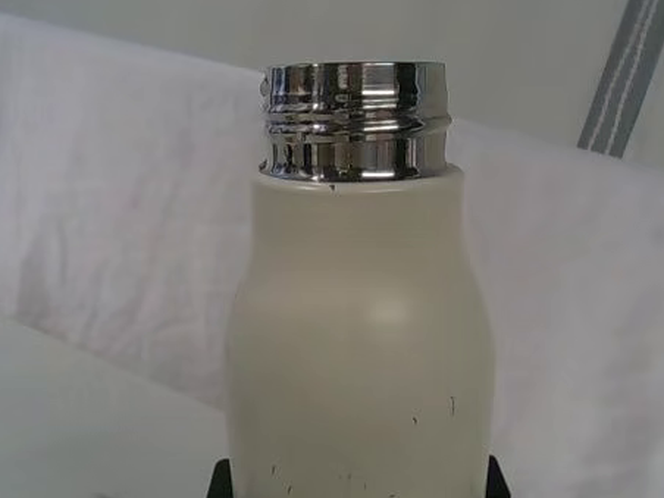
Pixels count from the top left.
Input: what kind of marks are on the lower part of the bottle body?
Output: small dark scratches or chips
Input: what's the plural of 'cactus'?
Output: cacti or cactuses
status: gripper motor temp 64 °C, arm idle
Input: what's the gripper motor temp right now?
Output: 64 °C
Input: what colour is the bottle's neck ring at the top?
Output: shiny silver
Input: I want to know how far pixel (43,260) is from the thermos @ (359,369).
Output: About 646 mm
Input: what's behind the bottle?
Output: pale, slightly wrinkled cloth
